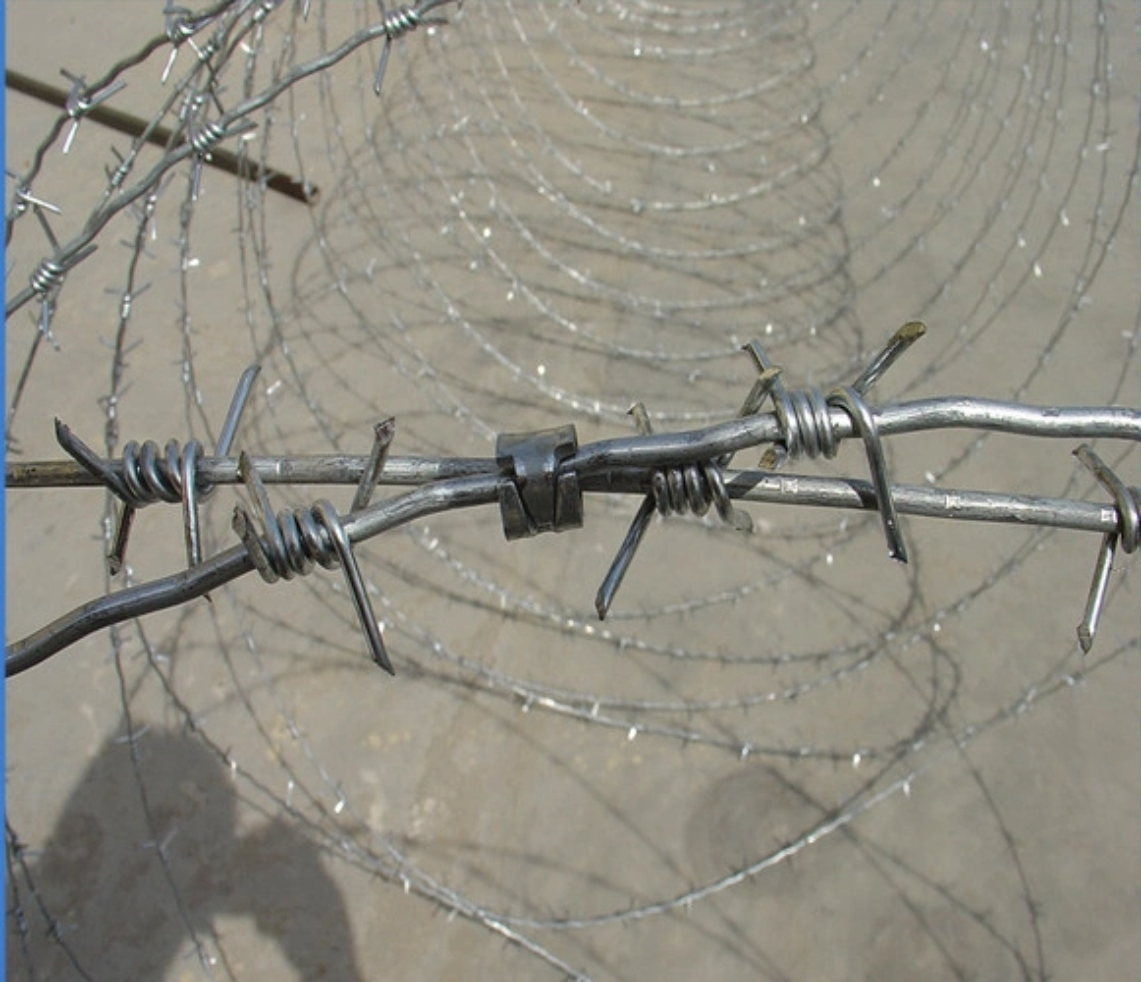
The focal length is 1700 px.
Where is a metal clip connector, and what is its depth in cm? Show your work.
Location: (539, 482)
Opposite edges: (539, 431), (539, 533)
Size in the image = 533 - 431 = 102 px
Real size ≈ 1.2 cm
Distance = focal length * real size / size in the image = 1700 * 1.2 / 102 = 20.0 cm
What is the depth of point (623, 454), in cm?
19.7
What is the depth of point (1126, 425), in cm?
20.5
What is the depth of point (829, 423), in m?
0.197
